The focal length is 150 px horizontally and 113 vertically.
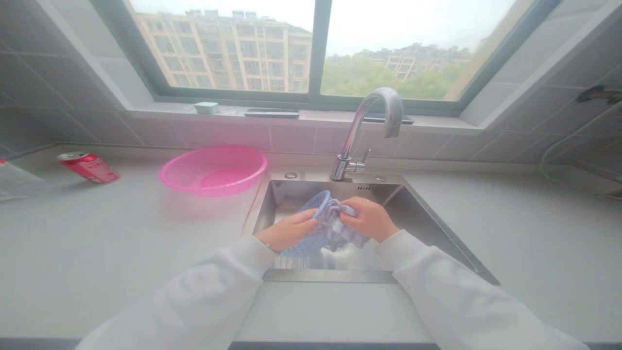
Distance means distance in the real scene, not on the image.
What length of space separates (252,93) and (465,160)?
0.84 m

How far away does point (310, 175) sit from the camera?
53.98 inches

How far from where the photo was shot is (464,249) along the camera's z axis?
13.07 inches

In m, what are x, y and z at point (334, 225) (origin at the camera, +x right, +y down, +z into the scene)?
(0.062, 0.136, 0.310)

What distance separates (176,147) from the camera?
1.866 feet

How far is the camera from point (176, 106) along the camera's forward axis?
21.09 inches

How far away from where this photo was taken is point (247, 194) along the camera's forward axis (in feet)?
1.47

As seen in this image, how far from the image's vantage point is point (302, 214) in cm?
29.6

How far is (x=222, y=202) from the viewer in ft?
1.37

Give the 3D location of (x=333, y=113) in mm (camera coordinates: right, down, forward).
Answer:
(101, -283, 533)

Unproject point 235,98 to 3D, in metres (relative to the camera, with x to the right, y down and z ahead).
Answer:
(-0.254, -0.383, 0.573)

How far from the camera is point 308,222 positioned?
29.3 cm

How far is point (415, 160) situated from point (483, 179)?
0.28m

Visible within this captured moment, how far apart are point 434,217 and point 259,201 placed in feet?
1.57

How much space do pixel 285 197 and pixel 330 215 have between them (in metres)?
0.29

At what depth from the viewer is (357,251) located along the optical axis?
0.51 meters
